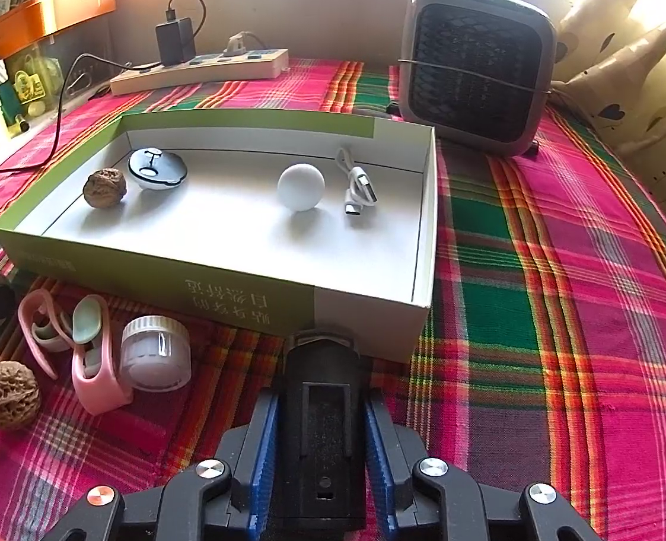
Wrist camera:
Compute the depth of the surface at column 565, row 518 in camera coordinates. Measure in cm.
5.1 cm

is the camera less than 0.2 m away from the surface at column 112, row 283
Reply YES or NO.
YES

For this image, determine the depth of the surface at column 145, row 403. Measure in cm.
12.1 cm

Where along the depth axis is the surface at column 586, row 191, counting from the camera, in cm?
25.2 cm

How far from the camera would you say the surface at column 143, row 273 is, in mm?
132 mm

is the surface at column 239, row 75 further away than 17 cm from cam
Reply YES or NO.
YES

